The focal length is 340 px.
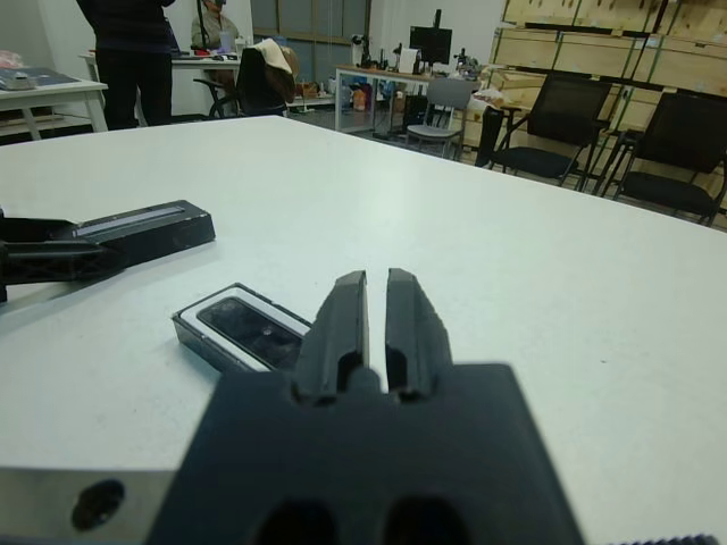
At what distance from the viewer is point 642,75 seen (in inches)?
90.23

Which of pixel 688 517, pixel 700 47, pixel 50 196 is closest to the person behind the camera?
pixel 688 517

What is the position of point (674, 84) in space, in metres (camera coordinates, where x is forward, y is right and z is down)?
(2.171, 1.994, -1.379)

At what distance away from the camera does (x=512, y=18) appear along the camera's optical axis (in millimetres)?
2795

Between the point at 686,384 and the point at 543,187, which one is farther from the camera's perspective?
the point at 543,187

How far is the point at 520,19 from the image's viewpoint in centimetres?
275.6

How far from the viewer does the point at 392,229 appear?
382mm

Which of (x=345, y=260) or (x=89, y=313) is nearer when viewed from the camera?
(x=89, y=313)

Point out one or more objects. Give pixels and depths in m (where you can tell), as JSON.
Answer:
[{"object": "lid", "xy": [141, 227], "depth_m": 0.280}, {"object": "person", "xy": [132, 45]}]

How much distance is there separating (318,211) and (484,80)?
339.4 cm

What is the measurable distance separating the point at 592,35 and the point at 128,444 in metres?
3.48

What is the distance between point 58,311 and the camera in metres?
0.23

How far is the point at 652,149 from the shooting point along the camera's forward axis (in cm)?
210.3

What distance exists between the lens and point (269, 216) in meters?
0.38

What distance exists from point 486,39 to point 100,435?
4.46m

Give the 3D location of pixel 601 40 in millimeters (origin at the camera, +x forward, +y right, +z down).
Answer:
(2410, 1657, -1839)

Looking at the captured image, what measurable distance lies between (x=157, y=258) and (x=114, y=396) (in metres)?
0.15

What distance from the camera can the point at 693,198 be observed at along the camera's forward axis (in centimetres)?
188.4
